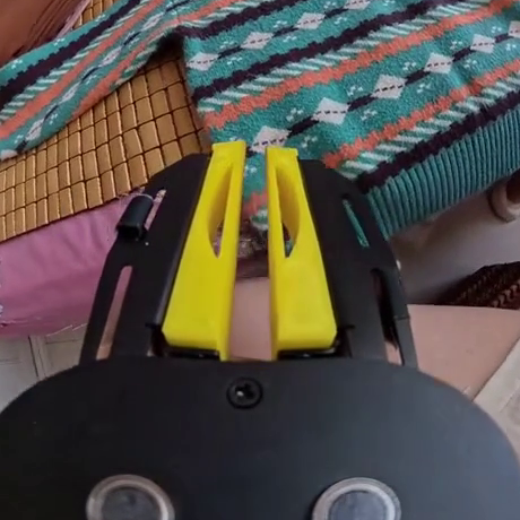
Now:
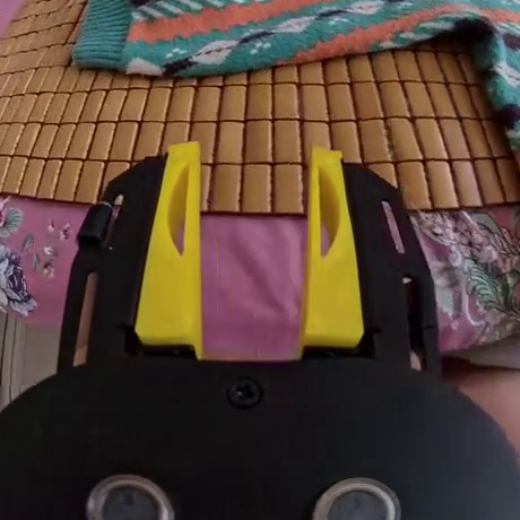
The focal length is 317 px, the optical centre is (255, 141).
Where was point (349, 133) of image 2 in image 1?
[105, 153]
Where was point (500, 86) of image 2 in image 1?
[190, 77]
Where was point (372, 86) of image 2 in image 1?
[117, 113]
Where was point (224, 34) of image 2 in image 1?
[38, 116]
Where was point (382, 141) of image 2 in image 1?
[121, 151]
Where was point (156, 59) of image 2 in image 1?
[11, 146]
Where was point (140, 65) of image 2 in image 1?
[5, 153]
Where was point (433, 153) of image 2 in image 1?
[150, 145]
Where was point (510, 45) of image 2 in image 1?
[210, 34]
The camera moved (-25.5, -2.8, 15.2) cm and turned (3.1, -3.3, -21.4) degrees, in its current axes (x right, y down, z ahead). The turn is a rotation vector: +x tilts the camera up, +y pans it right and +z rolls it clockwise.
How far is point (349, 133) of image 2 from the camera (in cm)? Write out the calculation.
Match in image 1: (105, 153)
Lens distortion: too large to triangulate
Estimated depth ≈ 25.8 cm
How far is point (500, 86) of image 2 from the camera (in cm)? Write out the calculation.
Match in image 1: (190, 77)
Lens distortion: too large to triangulate
Estimated depth ≈ 24.0 cm
